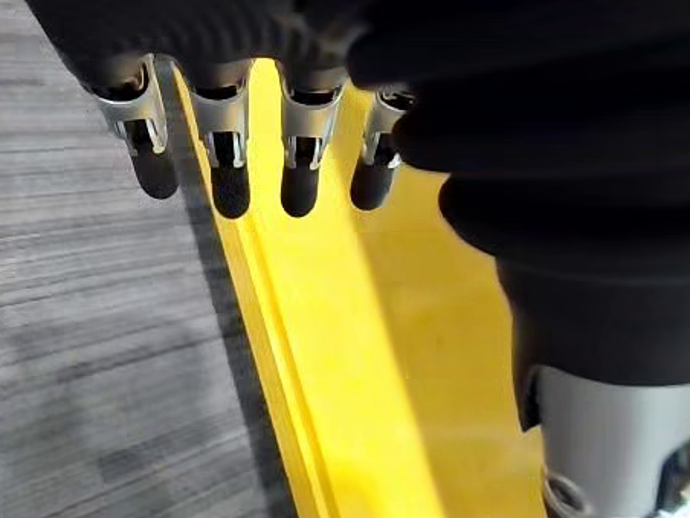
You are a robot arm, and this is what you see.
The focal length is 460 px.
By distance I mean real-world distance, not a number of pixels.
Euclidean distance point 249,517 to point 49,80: 23.4 inches
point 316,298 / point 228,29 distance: 14.5 inches
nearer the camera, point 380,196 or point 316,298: point 380,196
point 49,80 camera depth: 22.1 inches
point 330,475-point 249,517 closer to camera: point 330,475
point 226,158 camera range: 6.1 inches
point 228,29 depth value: 3.3 inches
